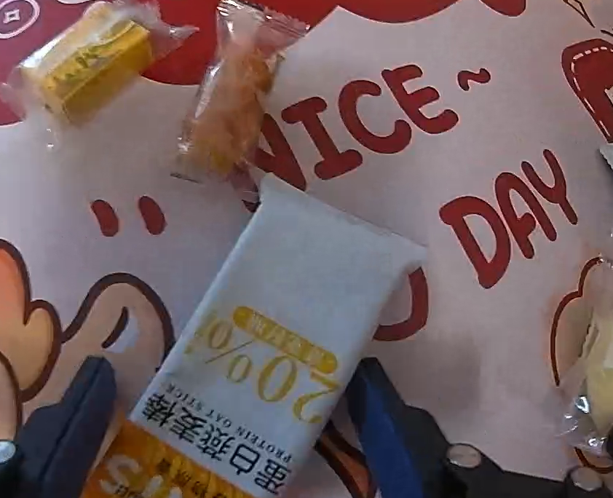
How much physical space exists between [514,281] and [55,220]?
0.16 metres

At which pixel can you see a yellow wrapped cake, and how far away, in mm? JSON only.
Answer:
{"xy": [90, 61], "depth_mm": 126}

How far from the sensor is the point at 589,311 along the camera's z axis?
150 mm

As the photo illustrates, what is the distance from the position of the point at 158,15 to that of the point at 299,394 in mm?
151

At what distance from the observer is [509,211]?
155mm

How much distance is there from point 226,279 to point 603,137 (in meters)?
0.19

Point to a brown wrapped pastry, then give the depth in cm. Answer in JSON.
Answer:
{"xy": [228, 100], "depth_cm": 13.0}

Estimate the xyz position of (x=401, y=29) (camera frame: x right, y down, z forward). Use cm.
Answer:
(4.4, -9.3, 17.4)

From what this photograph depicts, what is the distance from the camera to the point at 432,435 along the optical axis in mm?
87

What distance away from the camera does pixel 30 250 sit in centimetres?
12.1

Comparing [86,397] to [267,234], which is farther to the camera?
[267,234]

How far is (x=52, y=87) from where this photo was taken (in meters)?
0.12

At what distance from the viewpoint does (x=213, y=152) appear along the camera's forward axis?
130 mm

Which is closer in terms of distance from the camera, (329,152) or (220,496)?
(220,496)

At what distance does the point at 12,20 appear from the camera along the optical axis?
14.7cm

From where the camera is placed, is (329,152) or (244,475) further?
(329,152)

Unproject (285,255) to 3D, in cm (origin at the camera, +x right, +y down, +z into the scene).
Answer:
(-0.5, 0.2, 11.6)

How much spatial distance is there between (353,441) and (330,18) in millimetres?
158

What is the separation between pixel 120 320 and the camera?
121 mm
